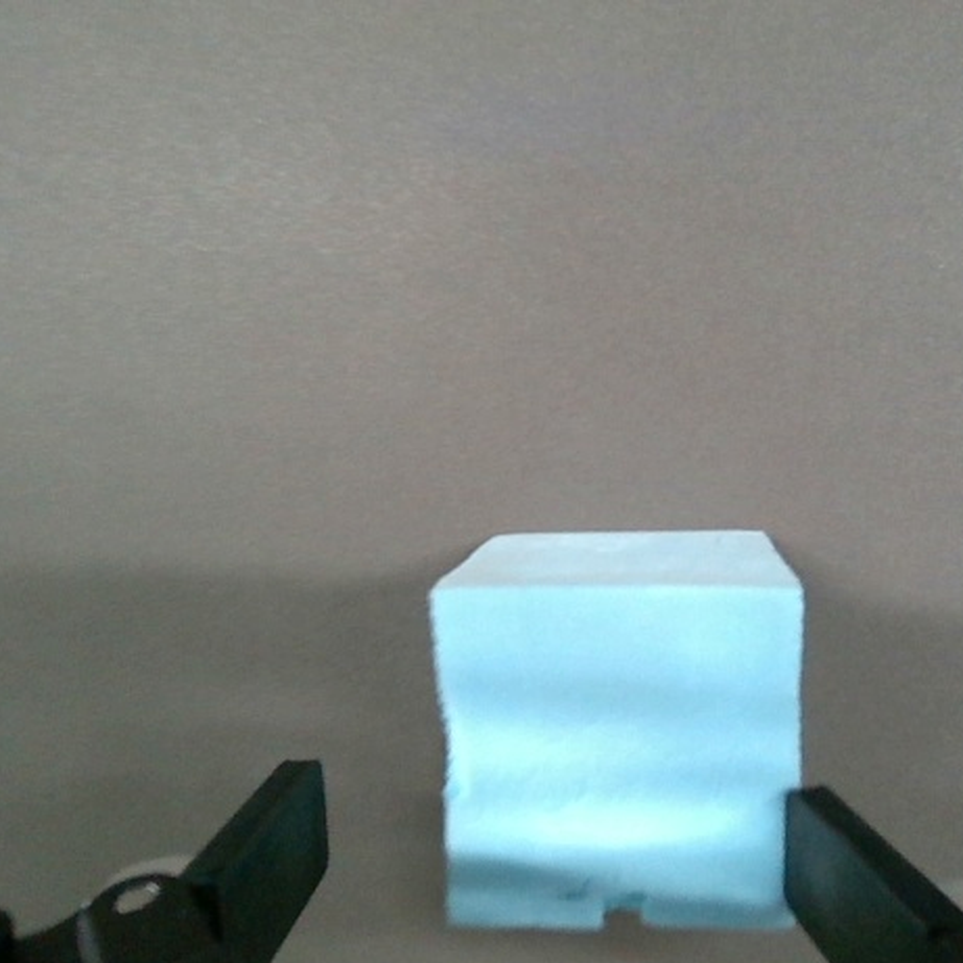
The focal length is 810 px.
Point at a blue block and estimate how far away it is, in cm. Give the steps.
Location: (619, 669)
Endpoints: (447, 732), (798, 728)
Size in the image = sqrt((798 - 447)^2 + (732 - 728)^2) = 351 px
Physical size: about 5.9 cm
Distance from the camera = focal length * physical size / size in the image = 810 * 5.9 / 351 = 13.6 cm
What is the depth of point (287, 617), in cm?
19.4
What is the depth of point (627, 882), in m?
0.137
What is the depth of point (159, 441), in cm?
19.1
